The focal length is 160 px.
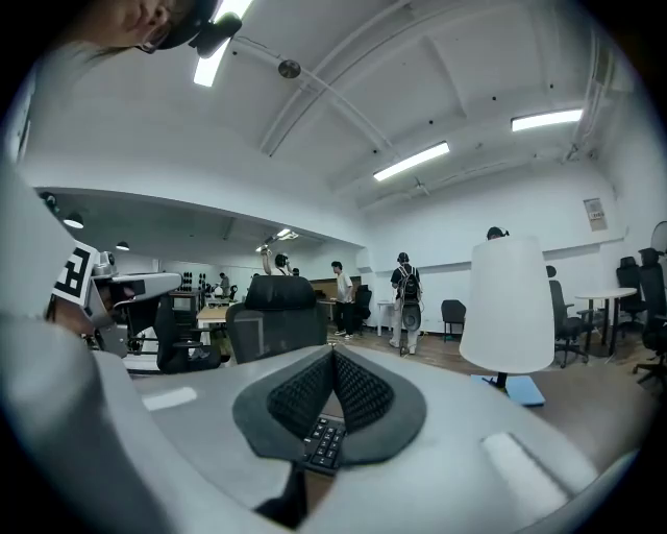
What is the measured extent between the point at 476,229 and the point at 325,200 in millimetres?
3180

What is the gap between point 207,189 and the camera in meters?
1.725

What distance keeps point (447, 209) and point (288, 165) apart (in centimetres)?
338.3

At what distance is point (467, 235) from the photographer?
2.554 m

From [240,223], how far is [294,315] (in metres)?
5.436

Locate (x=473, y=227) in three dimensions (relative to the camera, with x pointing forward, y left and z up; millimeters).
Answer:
(2456, -2778, 748)

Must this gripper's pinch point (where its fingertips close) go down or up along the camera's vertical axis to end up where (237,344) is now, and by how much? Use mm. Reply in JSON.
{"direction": "down", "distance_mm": 306}

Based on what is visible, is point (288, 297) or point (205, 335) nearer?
point (288, 297)

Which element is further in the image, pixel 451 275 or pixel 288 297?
pixel 451 275

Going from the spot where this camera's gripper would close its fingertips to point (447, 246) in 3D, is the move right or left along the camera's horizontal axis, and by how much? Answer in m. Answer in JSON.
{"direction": "right", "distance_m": 2.400}

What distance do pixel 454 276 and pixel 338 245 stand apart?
136.44 inches

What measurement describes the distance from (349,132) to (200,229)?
6125 millimetres

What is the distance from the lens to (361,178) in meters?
2.934

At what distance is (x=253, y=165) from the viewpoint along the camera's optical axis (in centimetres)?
220.7

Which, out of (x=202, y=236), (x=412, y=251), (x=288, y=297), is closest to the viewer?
(x=288, y=297)

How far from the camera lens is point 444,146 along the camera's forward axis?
5.115 ft

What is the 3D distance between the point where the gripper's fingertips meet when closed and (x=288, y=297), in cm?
72.1

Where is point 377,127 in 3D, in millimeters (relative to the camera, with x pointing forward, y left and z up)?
(1989, -715, 2204)

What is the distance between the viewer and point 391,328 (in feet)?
12.486

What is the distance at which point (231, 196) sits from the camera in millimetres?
1968

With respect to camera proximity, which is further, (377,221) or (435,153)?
(377,221)

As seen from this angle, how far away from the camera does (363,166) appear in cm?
283.7

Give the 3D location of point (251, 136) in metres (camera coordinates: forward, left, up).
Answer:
(2.059, 1.387, 2.214)

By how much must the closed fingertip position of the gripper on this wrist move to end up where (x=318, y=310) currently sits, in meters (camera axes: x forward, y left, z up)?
(0.751, 0.075, -0.196)

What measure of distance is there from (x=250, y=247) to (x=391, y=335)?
5.991 meters

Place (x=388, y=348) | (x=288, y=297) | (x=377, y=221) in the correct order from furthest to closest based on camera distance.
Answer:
1. (x=377, y=221)
2. (x=388, y=348)
3. (x=288, y=297)

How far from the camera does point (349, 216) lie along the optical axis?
378.9cm
